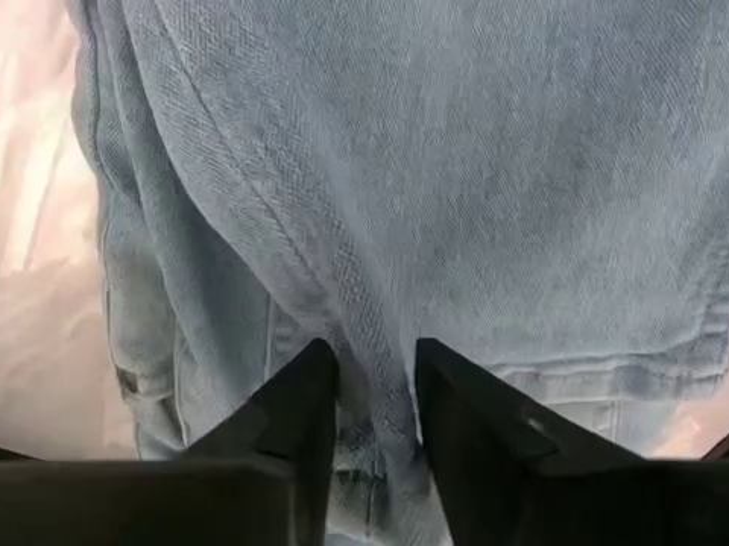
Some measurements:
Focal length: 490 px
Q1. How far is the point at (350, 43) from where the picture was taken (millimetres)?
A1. roughly 139 mm

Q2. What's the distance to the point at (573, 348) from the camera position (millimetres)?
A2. roughly 206 mm

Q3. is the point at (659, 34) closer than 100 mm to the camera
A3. no

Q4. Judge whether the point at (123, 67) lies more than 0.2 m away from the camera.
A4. no

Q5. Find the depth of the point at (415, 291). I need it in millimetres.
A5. roughly 174 mm

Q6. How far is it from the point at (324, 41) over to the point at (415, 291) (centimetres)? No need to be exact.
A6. roughly 9 cm

